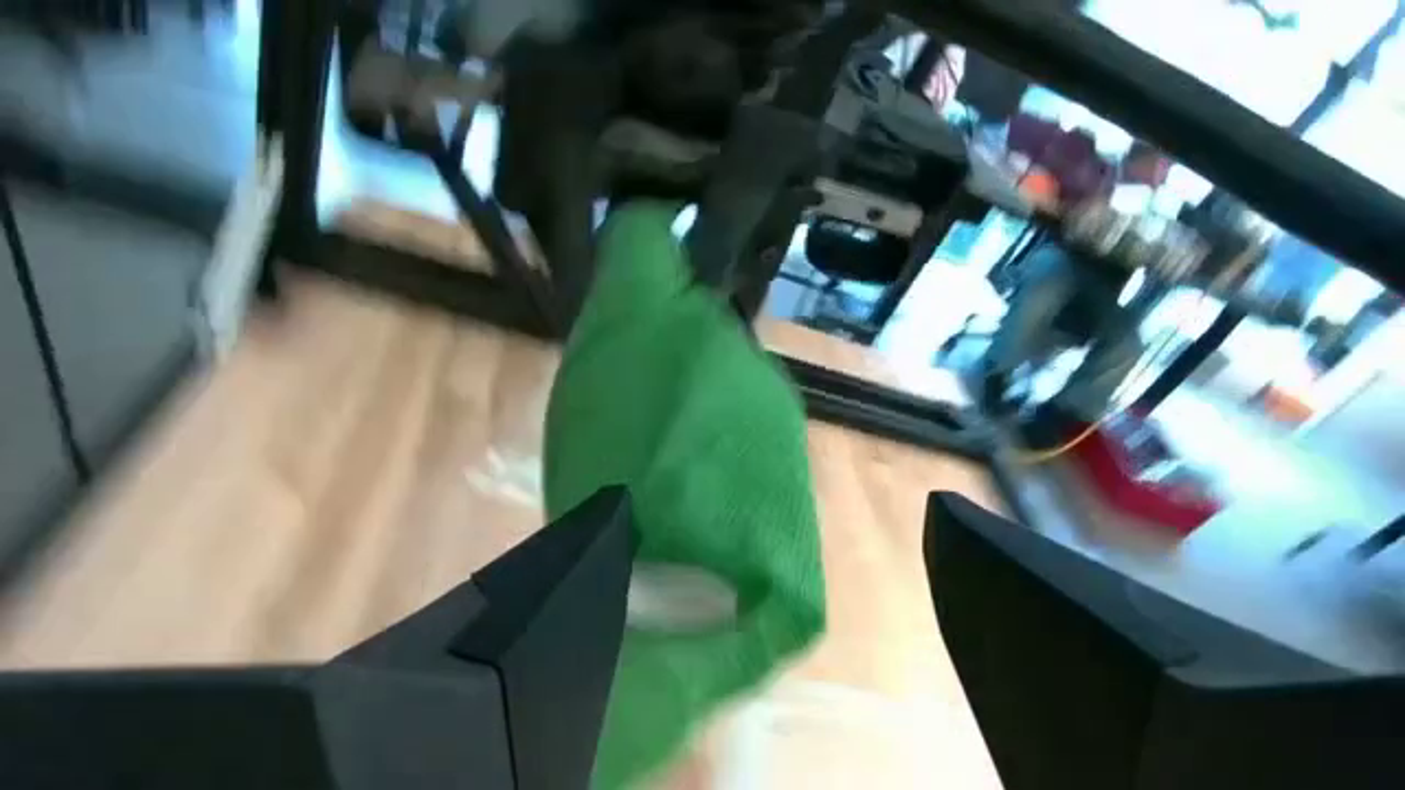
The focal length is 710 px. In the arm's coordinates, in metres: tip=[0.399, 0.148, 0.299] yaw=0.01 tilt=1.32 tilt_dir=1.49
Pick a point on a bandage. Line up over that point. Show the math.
Bandage: pixel (683, 494)
Spot straight below the gripper: (764, 551)
Gap right in the picture ≈ -0.015 m
Gap up in the picture ≈ 0.006 m
Picture right, in the arm's axes = (cos(yaw), sin(yaw)) = (cos(0.01), sin(0.01)) = (1.000, 0.010)
Picture up, in the arm's axes = (-sin(yaw), cos(yaw)) = (-0.010, 1.000)
Move = gap right * picture right + gap up * picture up = -0.015 * (1.000, 0.010) + 0.006 * (-0.010, 1.000) = (-0.015, 0.006) m
Goal = tip + move = (0.399, 0.148) + (-0.015, 0.006) = (0.384, 0.154) m
Length of the move = sqrt((-0.015)^2 + 0.006^2) = 0.016 m
Lined up before the move (within 0.02 m)? 0.016 < 0.02, so yes
